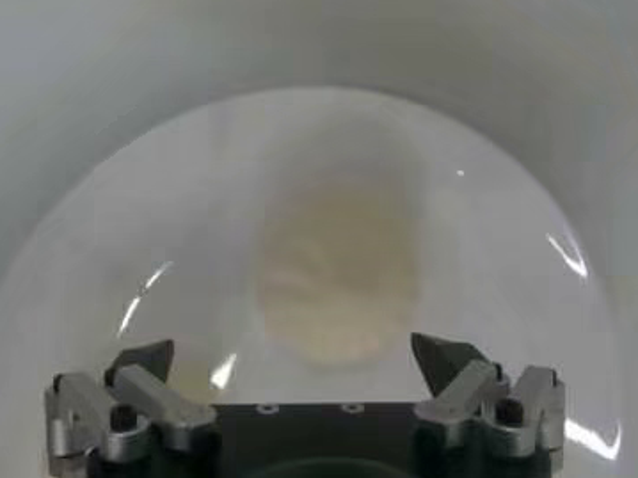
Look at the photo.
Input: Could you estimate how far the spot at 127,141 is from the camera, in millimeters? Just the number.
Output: 264
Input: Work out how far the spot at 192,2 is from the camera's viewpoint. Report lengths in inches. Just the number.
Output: 10.6
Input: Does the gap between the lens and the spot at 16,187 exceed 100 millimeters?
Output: Yes
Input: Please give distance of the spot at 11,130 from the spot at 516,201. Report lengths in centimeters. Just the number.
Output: 24.2
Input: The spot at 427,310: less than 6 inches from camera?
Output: No
